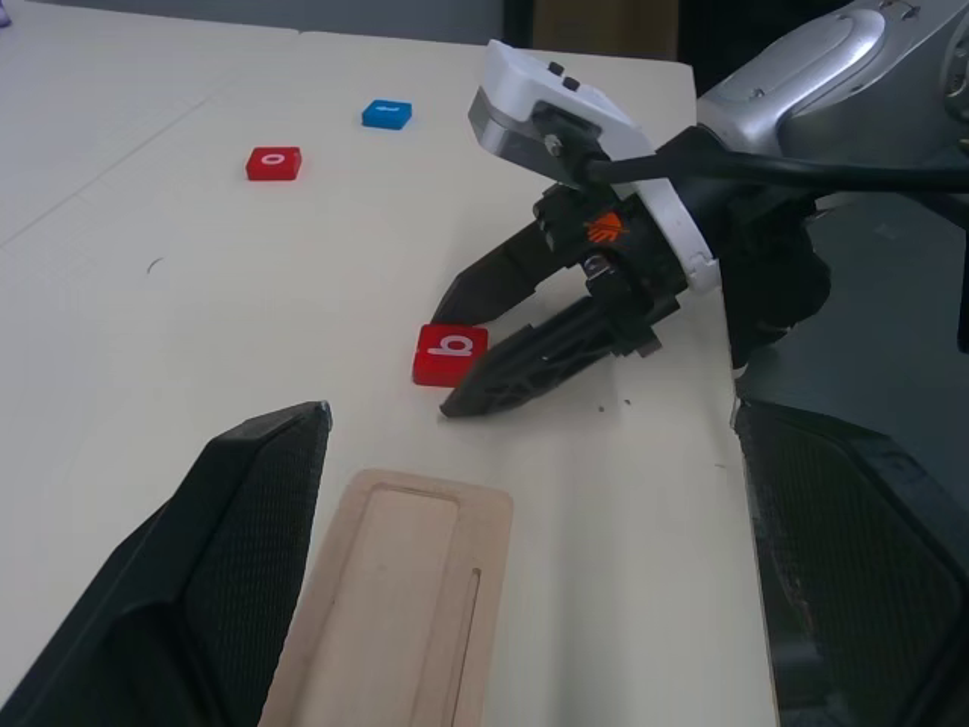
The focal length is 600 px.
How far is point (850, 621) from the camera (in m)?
0.070
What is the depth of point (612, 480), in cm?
23.3
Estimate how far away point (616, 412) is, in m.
0.256
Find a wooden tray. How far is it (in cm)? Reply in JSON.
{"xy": [391, 632], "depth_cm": 18.8}
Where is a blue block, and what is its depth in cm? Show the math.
Position in the image: (385, 114)
Edges: (364, 112), (409, 116)
Size in pixels = sqrt((409 - 364)^2 + (116 - 112)^2) = 45 px
Real size ≈ 3.5 cm
Distance = focal length * real size / size in pixels = 600 * 3.5 / 45 = 46.7 cm
